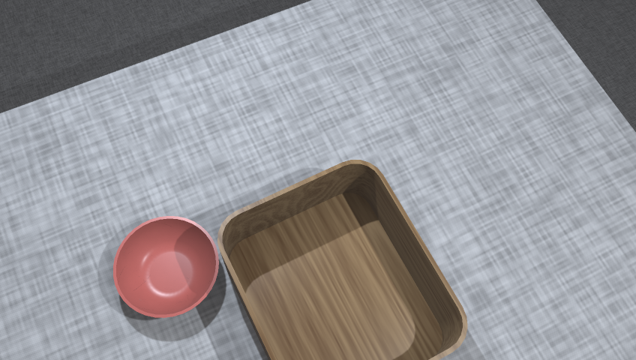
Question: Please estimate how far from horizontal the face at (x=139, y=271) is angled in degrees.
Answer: 35

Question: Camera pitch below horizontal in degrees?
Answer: 67

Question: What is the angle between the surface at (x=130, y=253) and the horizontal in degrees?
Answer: 54

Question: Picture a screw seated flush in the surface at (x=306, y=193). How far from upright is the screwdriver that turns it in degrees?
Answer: 90

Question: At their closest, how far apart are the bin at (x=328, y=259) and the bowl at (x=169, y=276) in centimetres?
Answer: 0.4

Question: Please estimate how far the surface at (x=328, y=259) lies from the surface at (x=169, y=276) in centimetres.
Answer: 17.1

